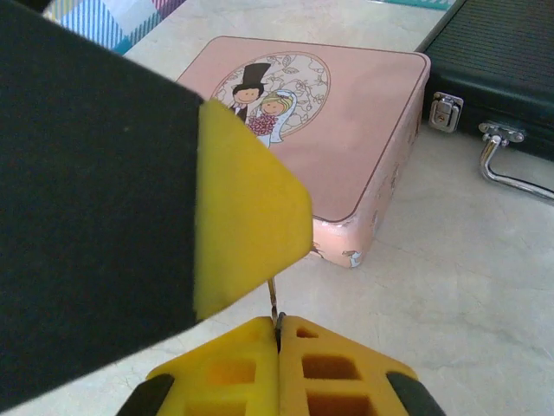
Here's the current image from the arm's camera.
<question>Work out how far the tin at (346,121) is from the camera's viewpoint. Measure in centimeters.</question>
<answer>27.0 cm</answer>
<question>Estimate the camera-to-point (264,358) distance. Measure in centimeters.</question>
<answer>6.9 cm</answer>
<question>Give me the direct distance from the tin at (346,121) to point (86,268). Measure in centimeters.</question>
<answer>25.2 cm</answer>
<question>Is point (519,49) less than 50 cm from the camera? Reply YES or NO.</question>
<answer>YES</answer>
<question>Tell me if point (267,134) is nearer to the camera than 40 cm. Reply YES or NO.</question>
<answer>YES</answer>
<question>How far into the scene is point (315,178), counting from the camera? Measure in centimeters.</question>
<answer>25.1 cm</answer>
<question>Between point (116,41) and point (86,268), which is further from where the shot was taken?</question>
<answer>point (116,41)</answer>
